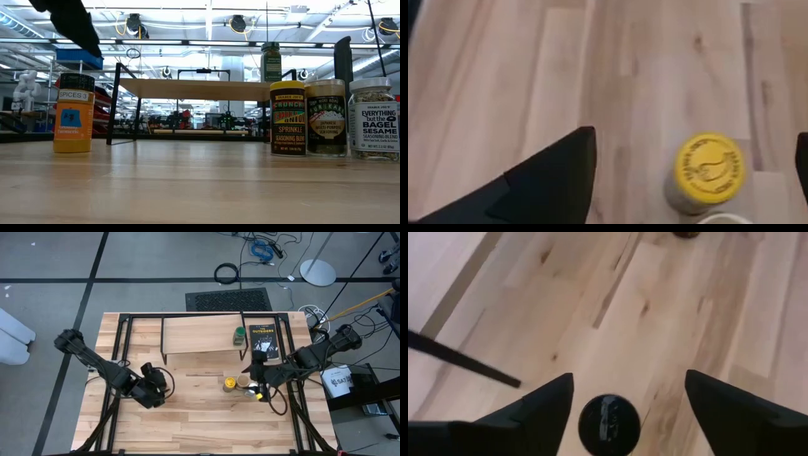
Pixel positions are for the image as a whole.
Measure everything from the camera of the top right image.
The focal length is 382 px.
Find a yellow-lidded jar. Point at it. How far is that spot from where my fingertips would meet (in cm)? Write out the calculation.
Where the fingertips would meet: at (700, 146), depth ≈ 10.9 cm
Yellow-lidded jar: at (706, 165), depth ≈ 25.8 cm
Forward = object depth - fingertip depth = 25.8 - 10.9 = 14.9 cm
Right of the fingertips ≈ 1.9 cm
Down from the fingertips ≈ 3.9 cm
Total distance = √(forward² + right² + down²) = √(14.9² + 1.9² + 3.9²) = 15.5 cm
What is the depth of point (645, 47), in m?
0.418
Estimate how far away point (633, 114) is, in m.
0.386
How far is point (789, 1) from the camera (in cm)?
45.3
